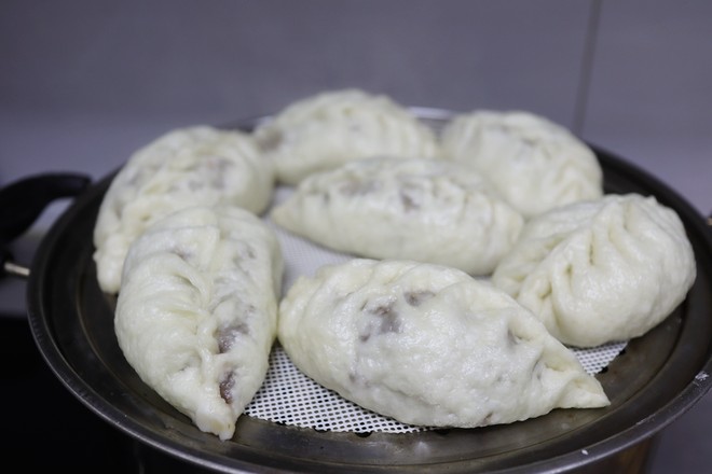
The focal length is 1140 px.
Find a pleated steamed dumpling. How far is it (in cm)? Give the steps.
Pixel: (429, 346)
Opposite edges: (281, 307), (604, 394)
Apparent size = √((604 - 281)² + (394 - 307)²) = 335 px
True size ≈ 12.7 cm
Distance from the camera = focal length · true size / apparent size = 1140 · 12.7 / 335 = 43.2 cm
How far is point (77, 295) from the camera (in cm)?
49.9
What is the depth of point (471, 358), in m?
0.422
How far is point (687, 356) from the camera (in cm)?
45.8
